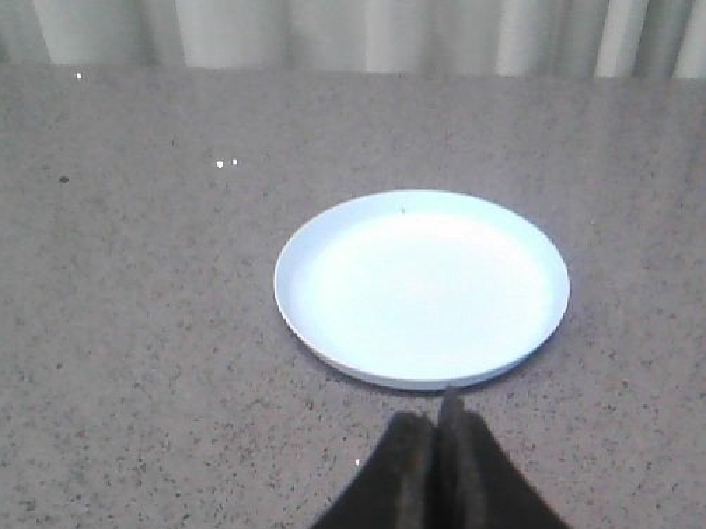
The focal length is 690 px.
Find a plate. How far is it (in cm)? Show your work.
Location: (420, 287)
Edge pixels: (273, 290), (570, 290)
Size in the image = 570 − 273 = 297 px
True size ≈ 17.9 cm
Depth = focal length × true size ÷ size in the image = 690 × 17.9 ÷ 297 = 41.6 cm
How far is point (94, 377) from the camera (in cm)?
38.2
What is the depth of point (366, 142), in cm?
58.1
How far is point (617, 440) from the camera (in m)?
0.361
